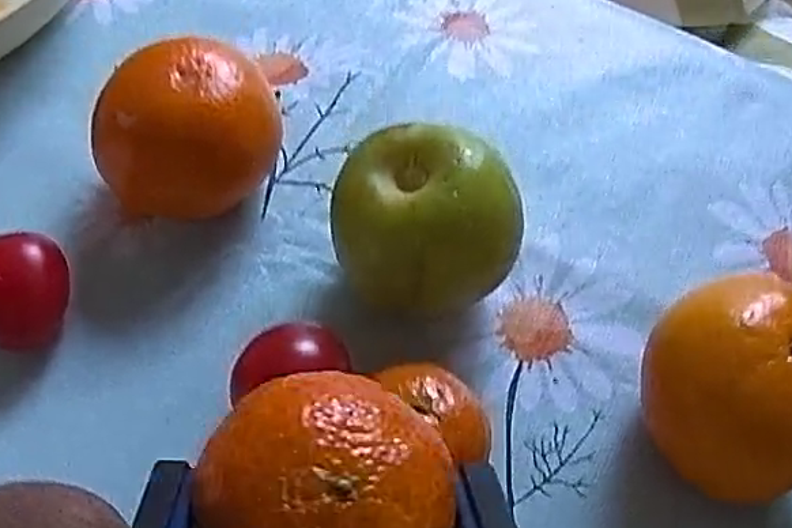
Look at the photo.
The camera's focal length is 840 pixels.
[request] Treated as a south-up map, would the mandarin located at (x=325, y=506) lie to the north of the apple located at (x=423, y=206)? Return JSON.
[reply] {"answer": "yes"}
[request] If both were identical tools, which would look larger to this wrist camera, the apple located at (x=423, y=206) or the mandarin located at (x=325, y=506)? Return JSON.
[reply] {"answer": "the mandarin"}
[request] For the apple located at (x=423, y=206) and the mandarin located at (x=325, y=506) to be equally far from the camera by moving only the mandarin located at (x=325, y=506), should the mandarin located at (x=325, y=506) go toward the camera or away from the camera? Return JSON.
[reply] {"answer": "away from the camera"}
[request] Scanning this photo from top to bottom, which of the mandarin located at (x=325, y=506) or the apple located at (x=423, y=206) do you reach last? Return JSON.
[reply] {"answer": "the mandarin"}
